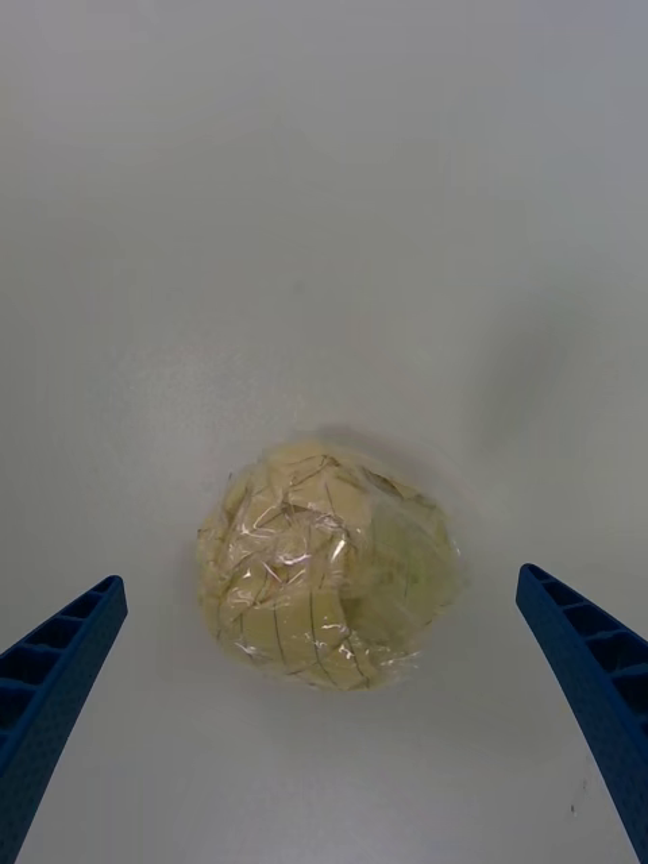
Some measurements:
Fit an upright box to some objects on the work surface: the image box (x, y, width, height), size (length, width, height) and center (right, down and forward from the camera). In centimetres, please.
yellow plastic-wrapped ball: [198, 440, 261, 250]; [5.6, 5.3, 5.8]; [0.0, 3.1, 14.1] cm

